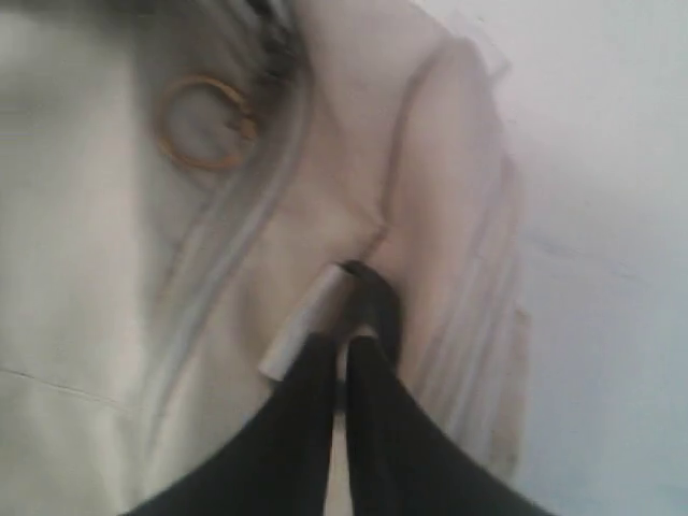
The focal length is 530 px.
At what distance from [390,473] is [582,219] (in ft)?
1.040

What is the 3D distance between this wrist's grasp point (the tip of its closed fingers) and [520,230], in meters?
0.253

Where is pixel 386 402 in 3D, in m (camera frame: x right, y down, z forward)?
(0.007, 0.028, 0.087)

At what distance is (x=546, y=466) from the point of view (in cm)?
31.9

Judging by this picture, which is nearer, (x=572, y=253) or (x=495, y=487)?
(x=495, y=487)

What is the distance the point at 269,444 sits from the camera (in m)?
0.074

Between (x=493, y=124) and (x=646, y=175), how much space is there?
10.7cm

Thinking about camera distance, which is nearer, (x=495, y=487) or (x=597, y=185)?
(x=495, y=487)

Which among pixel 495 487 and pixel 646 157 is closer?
pixel 495 487

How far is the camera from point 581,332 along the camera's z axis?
0.333 m

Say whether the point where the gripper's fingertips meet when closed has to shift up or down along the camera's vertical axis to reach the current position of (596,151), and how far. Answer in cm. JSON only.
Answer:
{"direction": "up", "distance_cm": 8.7}

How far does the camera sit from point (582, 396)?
12.86 inches

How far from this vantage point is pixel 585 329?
334mm

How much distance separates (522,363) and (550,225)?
0.090m

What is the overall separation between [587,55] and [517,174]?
0.325 feet

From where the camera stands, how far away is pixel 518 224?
0.342m

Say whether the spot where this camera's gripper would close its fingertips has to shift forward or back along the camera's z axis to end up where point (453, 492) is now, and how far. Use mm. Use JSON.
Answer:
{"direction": "back", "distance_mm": 56}

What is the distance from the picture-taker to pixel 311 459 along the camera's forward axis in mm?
71

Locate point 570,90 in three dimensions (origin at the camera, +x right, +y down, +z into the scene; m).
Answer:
(0.153, -0.097, 0.360)

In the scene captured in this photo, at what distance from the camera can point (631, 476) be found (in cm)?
31.8

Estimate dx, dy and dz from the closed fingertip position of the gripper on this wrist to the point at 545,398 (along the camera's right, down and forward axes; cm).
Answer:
(12.4, 6.8, 20.6)

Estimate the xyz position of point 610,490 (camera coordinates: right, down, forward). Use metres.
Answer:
(0.158, 0.152, 0.317)

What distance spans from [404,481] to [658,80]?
38.6cm

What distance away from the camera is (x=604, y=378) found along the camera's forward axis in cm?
32.9
